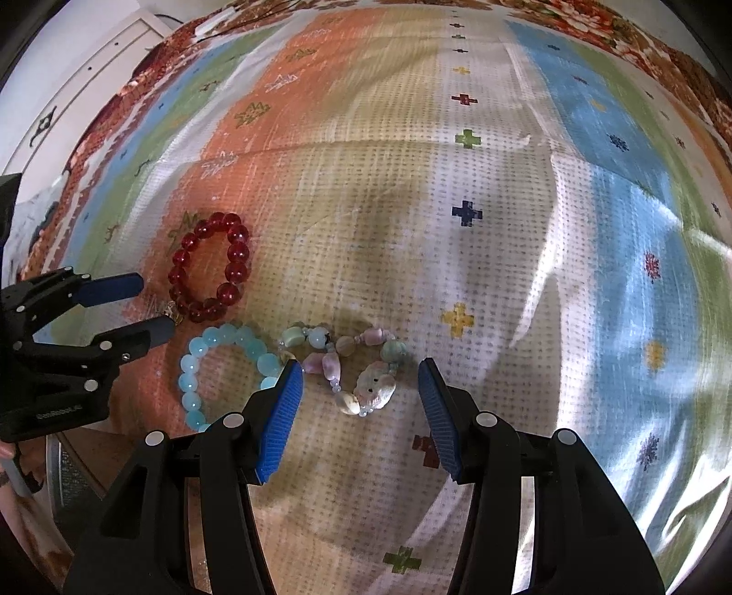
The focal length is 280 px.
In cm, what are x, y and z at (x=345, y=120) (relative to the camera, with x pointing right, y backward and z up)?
(-1.4, -17.9, 13.4)

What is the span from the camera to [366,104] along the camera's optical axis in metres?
0.182

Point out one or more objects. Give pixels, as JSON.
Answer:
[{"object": "red bracelet", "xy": [237, 256]}, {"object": "shell bracelet", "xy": [366, 366]}, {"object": "white cabinet", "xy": [68, 92]}]

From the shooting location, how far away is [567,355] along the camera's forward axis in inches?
4.25

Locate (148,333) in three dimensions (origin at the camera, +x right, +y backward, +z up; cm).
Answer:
(-12.0, -12.1, -1.8)

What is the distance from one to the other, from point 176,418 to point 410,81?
309 millimetres

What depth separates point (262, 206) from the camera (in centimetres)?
17.0

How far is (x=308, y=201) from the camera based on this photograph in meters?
0.162

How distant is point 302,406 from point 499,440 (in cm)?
9.2

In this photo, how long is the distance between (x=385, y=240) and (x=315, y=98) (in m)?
0.167

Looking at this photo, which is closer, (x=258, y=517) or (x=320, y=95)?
(x=258, y=517)

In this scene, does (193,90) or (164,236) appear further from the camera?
(193,90)

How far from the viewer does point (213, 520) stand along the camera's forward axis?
39 millimetres

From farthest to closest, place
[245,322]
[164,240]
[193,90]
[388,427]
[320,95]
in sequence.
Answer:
[193,90] → [320,95] → [164,240] → [245,322] → [388,427]

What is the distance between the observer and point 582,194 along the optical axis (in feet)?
0.409

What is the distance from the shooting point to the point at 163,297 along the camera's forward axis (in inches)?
6.45

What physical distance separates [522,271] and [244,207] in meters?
0.174

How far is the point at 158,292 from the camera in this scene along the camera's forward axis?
0.545 ft
